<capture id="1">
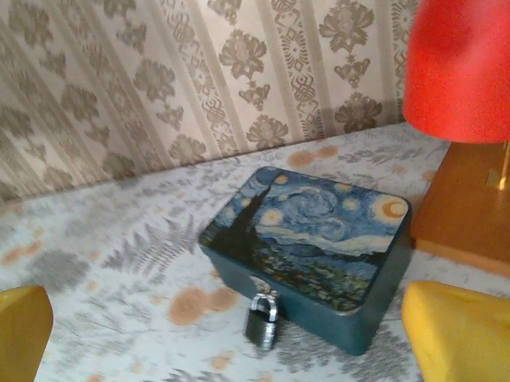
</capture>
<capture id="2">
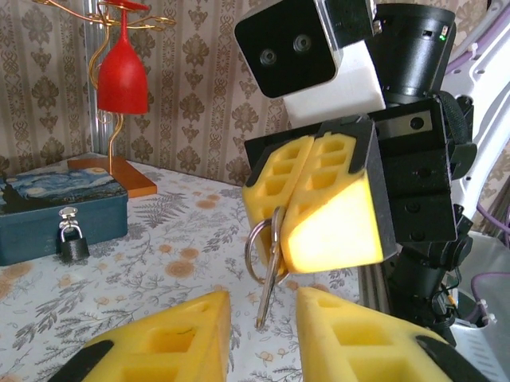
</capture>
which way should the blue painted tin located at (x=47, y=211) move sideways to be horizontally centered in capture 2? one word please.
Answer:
Right.
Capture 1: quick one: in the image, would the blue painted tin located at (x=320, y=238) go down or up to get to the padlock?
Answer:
Down.
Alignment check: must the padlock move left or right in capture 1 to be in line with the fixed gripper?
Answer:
Left.
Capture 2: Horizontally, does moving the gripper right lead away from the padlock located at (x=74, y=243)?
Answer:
Yes.
